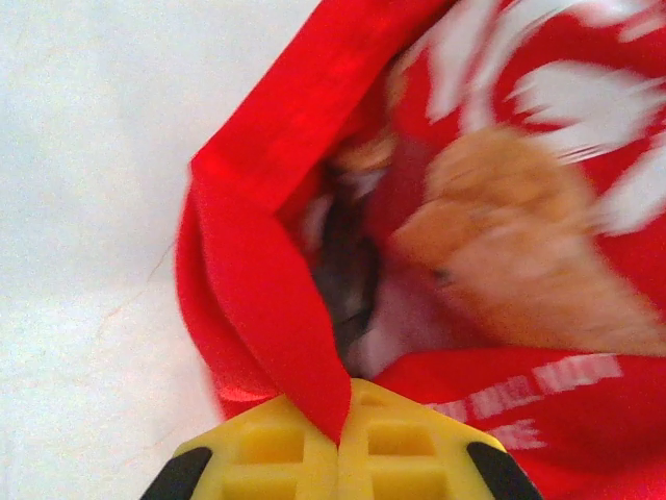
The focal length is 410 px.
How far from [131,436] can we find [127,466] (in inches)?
0.54

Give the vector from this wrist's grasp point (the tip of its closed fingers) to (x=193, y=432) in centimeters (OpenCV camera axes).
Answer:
(-7.7, 6.3, 12.4)

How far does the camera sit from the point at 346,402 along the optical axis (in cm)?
7.7

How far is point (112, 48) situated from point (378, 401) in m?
0.28

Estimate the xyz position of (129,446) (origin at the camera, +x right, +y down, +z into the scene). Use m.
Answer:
(-0.105, 0.101, 0.208)

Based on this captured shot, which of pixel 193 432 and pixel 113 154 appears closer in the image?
pixel 193 432

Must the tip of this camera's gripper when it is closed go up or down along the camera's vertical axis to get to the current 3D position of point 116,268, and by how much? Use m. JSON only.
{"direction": "up", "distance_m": 0.024}

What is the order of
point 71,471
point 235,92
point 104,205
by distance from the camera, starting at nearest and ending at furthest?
point 71,471 < point 104,205 < point 235,92

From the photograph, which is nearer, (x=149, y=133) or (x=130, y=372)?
(x=130, y=372)

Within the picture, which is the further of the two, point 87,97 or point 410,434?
point 87,97

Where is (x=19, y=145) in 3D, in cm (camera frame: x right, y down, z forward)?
(-17.9, -5.9, 23.0)

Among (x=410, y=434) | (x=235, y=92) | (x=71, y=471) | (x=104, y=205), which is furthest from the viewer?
(x=235, y=92)

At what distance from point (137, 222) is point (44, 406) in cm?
10.5

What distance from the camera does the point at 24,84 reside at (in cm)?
24.0

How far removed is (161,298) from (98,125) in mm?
113

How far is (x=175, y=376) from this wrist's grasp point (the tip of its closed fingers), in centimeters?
16.0

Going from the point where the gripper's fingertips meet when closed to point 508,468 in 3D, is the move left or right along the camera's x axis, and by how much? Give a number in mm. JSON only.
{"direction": "right", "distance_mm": 23}

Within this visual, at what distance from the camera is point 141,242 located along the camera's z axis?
9.28 inches

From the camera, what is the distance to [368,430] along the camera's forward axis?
70mm

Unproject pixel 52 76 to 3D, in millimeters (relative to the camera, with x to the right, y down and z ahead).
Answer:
(-171, -105, 246)

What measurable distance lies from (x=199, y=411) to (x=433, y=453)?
7.43 inches

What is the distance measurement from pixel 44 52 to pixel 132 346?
0.19 metres

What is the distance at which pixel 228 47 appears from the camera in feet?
0.94

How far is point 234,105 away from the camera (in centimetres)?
27.6

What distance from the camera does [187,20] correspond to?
0.28m

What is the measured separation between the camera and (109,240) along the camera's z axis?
0.758 feet

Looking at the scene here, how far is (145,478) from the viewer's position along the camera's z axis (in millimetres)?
206
